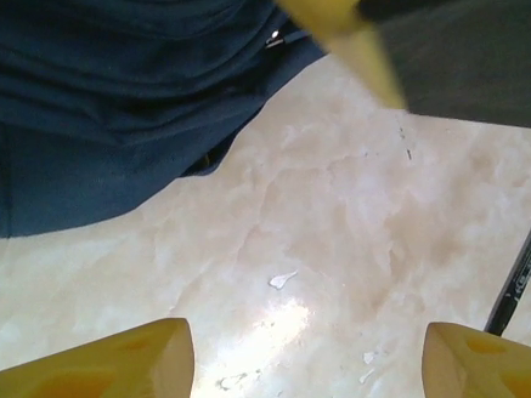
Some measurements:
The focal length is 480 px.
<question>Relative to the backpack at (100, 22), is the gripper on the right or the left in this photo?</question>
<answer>right</answer>
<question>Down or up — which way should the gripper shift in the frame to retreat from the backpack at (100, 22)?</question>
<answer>down</answer>
